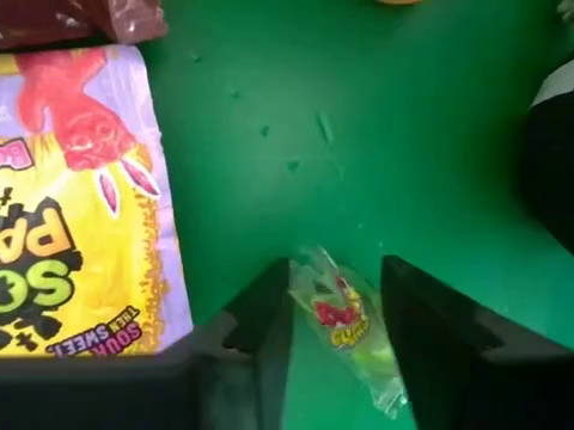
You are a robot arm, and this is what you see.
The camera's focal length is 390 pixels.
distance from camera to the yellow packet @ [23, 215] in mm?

about 88 millimetres

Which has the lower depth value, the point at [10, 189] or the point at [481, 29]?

the point at [10, 189]

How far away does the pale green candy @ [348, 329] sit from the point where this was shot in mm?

about 90 millimetres

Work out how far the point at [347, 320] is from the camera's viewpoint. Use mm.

about 90 millimetres

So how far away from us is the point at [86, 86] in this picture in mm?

about 90 millimetres

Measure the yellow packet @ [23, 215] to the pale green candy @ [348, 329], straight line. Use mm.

about 78 millimetres

